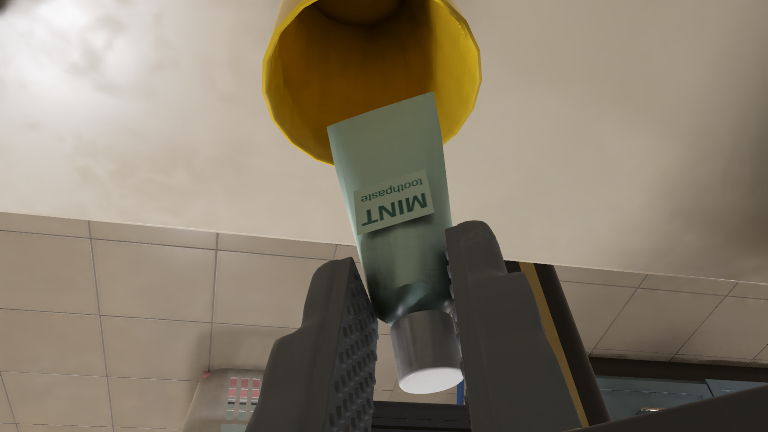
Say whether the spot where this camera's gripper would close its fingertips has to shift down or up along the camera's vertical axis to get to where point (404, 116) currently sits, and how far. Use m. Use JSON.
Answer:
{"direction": "up", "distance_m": 0.043}

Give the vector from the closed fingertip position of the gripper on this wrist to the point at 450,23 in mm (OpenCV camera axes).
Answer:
(18, -84, 75)

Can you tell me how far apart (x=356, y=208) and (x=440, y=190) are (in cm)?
2.2

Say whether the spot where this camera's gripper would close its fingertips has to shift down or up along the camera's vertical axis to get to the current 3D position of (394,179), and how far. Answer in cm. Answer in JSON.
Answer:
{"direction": "up", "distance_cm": 2.4}

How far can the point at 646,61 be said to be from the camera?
1.055 feet

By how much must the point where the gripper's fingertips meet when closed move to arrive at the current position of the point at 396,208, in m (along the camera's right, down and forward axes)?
(-0.003, -0.017, 0.005)

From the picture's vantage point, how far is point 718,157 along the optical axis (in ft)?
1.211

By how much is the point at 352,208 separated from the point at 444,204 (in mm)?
25

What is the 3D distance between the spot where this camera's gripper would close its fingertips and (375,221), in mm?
16

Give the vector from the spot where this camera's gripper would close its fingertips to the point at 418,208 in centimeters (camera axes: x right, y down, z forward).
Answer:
(0.2, -1.7, 0.3)

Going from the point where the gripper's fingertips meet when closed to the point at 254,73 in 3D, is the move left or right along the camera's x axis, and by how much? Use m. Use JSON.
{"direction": "left", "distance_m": 0.069}

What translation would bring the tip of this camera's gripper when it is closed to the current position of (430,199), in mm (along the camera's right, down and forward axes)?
(5, -19, 4)

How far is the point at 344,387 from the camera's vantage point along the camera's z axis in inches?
4.51

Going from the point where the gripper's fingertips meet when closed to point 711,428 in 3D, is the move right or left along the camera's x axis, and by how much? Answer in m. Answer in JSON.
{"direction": "right", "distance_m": 0.024}

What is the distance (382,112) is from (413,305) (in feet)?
0.222

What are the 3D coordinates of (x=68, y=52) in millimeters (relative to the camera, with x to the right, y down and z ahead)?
(-144, -75, 293)

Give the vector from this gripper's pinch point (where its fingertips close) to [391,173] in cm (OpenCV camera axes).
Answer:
(-0.4, -2.6, 1.6)

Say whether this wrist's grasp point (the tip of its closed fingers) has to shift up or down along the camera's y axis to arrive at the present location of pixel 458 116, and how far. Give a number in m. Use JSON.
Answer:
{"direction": "up", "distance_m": 0.049}

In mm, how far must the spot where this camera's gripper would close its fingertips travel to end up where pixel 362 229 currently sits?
17

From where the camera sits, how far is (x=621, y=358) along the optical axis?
214.5 cm
